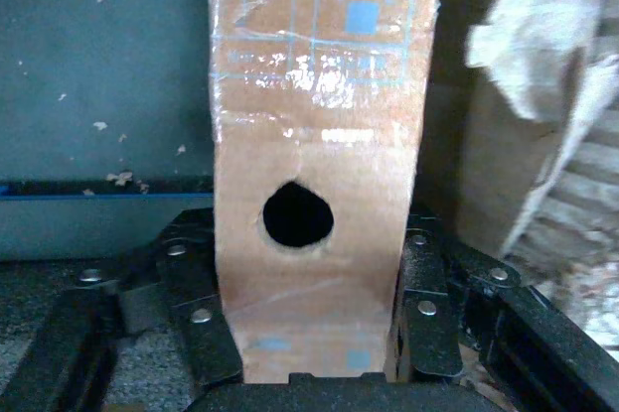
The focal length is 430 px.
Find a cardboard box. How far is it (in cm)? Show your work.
Position in the image: (319, 134)
Opposite edges: (215, 159), (415, 159)
Size in pixels = 415 - 215 = 200 px
True size: about 4.7 cm
Distance from the camera = focal length * true size / size in pixels = 430 * 4.7 / 200 = 10.1 cm
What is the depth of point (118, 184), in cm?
24.3
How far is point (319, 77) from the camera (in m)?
0.095
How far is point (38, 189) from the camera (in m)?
0.239
